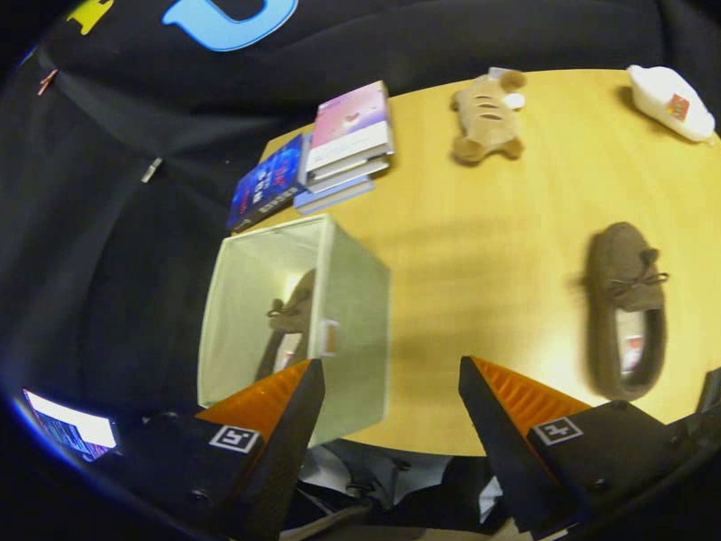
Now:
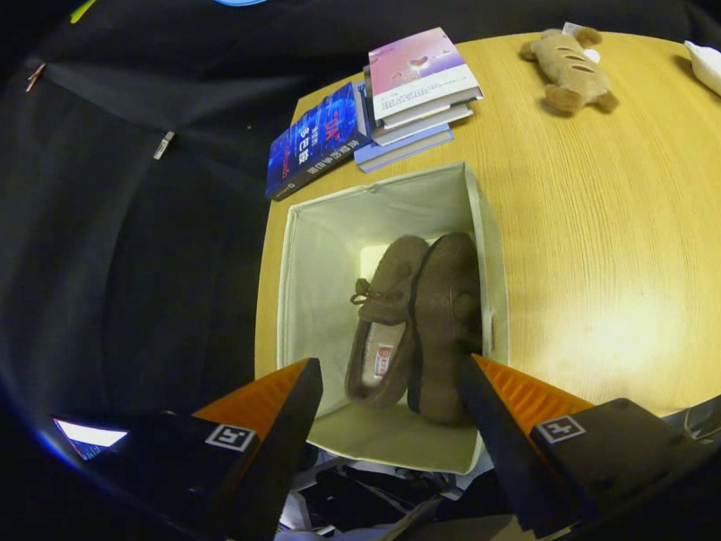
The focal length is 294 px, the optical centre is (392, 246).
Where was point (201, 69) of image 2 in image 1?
[190, 104]
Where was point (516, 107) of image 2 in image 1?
[431, 158]
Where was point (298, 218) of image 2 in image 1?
[231, 249]
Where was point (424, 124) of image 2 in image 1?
[348, 175]
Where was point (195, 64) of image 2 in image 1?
[184, 99]
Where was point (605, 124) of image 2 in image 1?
[509, 169]
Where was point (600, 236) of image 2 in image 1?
[480, 276]
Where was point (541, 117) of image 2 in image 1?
[449, 167]
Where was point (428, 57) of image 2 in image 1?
[359, 113]
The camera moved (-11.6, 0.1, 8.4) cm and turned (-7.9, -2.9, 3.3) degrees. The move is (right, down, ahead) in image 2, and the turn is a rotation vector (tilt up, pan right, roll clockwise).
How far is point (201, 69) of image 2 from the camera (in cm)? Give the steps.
Same point in image 1: (190, 104)
Lens distortion: too large to triangulate
Depth ≈ 57.1 cm
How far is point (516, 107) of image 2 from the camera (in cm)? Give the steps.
Same point in image 1: (431, 158)
Lens distortion: too large to triangulate
Depth ≈ 39.7 cm
